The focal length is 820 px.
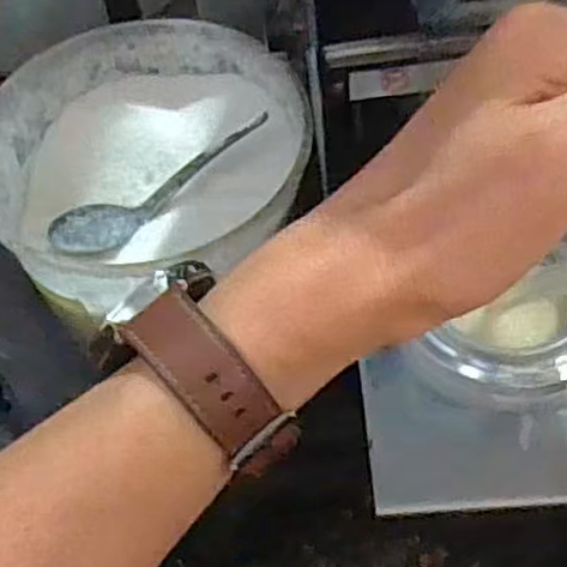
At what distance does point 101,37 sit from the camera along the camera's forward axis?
1.873 feet

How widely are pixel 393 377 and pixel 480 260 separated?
24.8 cm

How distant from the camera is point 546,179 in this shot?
20.3cm

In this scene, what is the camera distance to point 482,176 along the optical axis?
0.21m

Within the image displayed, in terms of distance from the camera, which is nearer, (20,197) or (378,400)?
(378,400)

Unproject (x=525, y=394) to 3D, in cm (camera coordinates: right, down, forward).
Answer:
(13.1, 6.1, 44.5)

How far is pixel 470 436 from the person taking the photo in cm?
43.5

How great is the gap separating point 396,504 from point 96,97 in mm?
358

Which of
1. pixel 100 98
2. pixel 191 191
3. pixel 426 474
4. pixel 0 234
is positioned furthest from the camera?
pixel 100 98

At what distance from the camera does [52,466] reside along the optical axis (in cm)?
21.1

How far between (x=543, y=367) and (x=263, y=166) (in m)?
0.23

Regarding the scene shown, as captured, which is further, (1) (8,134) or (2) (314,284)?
(1) (8,134)

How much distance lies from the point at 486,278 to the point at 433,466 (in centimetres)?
23.1

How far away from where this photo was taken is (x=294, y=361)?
22.3 centimetres

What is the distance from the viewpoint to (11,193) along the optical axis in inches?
21.39

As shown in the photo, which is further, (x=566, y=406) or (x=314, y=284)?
(x=566, y=406)

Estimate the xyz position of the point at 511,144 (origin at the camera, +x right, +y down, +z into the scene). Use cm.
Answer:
(5.6, -3.4, 20.3)

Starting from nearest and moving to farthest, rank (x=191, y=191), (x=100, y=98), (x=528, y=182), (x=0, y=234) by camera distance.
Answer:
(x=528, y=182)
(x=0, y=234)
(x=191, y=191)
(x=100, y=98)

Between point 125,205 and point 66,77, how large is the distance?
104 millimetres

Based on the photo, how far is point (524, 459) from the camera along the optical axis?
426 mm

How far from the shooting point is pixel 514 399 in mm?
444

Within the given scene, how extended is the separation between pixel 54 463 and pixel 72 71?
0.42m

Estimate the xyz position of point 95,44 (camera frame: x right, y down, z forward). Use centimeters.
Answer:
(-13.1, -16.6, 57.2)
